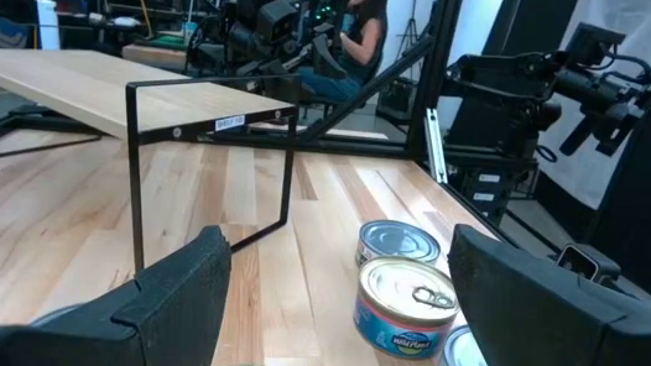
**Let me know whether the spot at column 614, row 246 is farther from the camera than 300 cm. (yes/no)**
No.

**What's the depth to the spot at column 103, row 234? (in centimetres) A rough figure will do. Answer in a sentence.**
The distance between the lens and the spot at column 103, row 234 is 33 cm.

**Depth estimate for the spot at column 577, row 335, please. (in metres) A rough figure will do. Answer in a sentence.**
From the viewpoint of this photo, the spot at column 577, row 335 is 0.07 m away.

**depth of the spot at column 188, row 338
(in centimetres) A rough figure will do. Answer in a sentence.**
The distance between the lens and the spot at column 188, row 338 is 8 cm.

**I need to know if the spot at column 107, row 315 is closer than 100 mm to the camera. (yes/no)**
Yes.

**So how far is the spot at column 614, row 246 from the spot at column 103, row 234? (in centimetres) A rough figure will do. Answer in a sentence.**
The direct distance between the spot at column 614, row 246 and the spot at column 103, row 234 works out to 226 cm.

